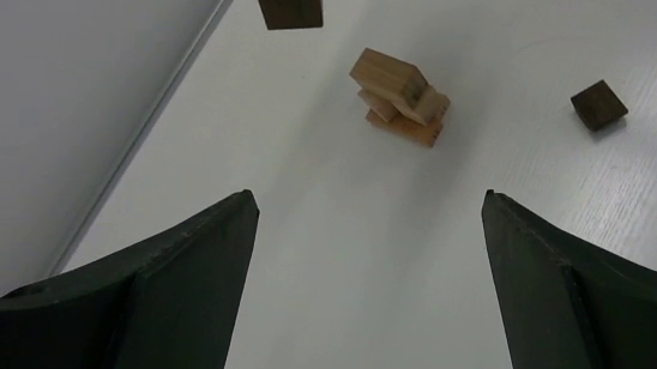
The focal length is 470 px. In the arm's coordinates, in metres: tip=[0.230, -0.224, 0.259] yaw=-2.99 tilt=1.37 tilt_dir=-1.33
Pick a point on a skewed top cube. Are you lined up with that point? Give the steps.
Skewed top cube: pixel (392, 79)
Going straight down, the gripper lands at: (524, 308)
Offset right in the image ≈ -0.068 m
Offset up in the image ≈ 0.178 m
Image right, in the arm's axes = (cos(yaw), sin(yaw)) = (cos(-2.99), sin(-2.99)) = (-0.989, -0.151)
Image up, in the arm's axes = (-sin(yaw), cos(yaw)) = (0.151, -0.989)
Move = offset right × image right + offset up × image up = -0.068 × (-0.989, -0.151) + 0.178 × (0.151, -0.989) = (0.094, -0.166) m
New position = tip + move = (0.230, -0.224) + (0.094, -0.166) = (0.324, -0.390) m
Length of the move = √(0.094² + (-0.166)²) = 0.191 m
Lined up (within 0.02 m)? 0.191 ≥ 0.02, so no
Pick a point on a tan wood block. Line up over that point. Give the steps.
Tan wood block: pixel (381, 107)
Going straight down, the gripper lands at: (524, 308)
Offset right in the image ≈ -0.097 m
Offset up in the image ≈ 0.181 m
Image right, in the arm's axes = (cos(yaw), sin(yaw)) = (cos(-2.99), sin(-2.99)) = (-0.989, -0.151)
Image up, in the arm's axes = (-sin(yaw), cos(yaw)) = (0.151, -0.989)
Move = offset right × image right + offset up × image up = -0.097 × (-0.989, -0.151) + 0.181 × (0.151, -0.989) = (0.123, -0.164) m
New position = tip + move = (0.230, -0.224) + (0.123, -0.164) = (0.353, -0.388) m
Length of the move = √(0.123² + (-0.164)²) = 0.205 m
Lined up already (within 0.02 m)? 0.205 ≥ 0.02, so no
